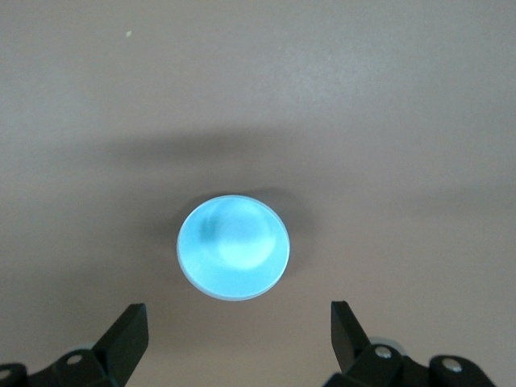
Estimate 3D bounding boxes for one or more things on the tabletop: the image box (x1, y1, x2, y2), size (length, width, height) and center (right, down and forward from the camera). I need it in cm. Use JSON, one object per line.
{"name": "light blue bowl", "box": [177, 195, 289, 301], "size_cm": [12.0, 11.1, 3.8], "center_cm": [-2.6, 5.9, 35.6]}

